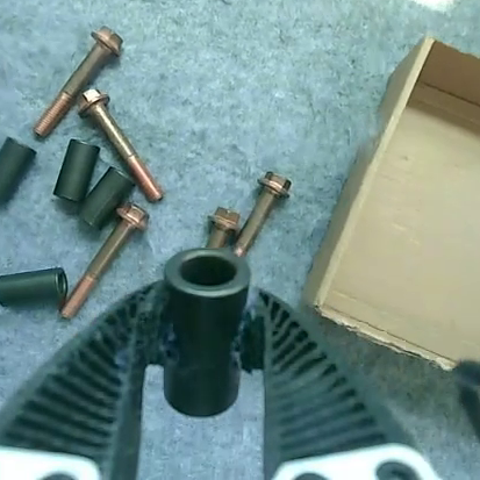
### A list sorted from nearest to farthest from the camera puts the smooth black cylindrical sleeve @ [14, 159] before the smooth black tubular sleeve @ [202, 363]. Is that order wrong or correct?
wrong

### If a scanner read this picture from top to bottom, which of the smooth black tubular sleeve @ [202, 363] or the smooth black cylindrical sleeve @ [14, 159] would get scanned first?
the smooth black cylindrical sleeve

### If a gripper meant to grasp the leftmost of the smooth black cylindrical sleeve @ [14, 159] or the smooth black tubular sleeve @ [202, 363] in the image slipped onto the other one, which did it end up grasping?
the smooth black tubular sleeve

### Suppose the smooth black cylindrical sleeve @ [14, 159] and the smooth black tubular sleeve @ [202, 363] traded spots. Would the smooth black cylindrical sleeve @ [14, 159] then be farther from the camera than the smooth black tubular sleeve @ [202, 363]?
no

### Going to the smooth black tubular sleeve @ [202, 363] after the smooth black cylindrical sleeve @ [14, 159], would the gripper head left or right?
right

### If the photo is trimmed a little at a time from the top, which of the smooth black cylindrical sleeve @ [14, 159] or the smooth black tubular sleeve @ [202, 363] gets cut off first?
the smooth black cylindrical sleeve

